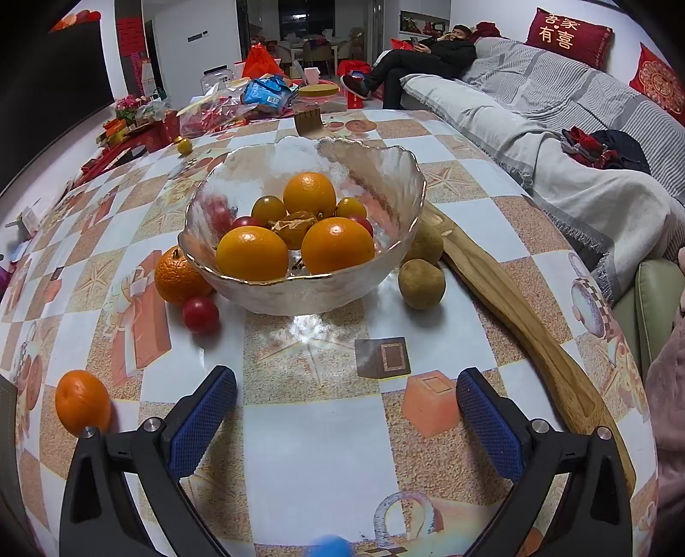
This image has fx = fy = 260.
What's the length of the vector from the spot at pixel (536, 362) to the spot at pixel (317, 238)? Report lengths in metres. About 0.129 m
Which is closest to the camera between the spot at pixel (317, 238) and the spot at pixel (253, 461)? The spot at pixel (253, 461)
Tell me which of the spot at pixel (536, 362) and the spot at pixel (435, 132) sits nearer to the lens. The spot at pixel (536, 362)
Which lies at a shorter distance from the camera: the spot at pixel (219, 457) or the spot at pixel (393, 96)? The spot at pixel (219, 457)
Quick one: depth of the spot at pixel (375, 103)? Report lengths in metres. About 2.026 m
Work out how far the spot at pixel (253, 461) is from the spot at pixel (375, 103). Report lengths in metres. About 2.701 m
